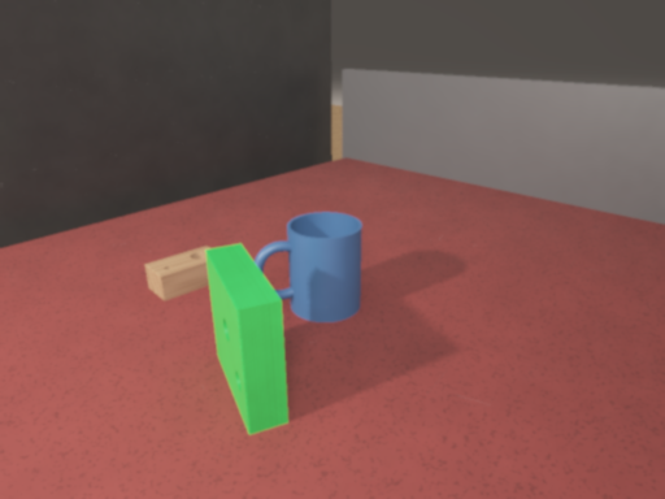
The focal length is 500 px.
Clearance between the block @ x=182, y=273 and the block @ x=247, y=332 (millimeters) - 121 mm
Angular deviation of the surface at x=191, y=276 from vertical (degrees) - 0°
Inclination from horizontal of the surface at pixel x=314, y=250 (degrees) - 90°
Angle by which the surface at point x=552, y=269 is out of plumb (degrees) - 90°
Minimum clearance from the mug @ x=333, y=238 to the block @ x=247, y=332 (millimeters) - 45 mm
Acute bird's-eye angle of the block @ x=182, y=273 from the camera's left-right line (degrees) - 42°
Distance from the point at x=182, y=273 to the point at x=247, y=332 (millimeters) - 231 mm
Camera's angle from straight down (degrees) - 66°
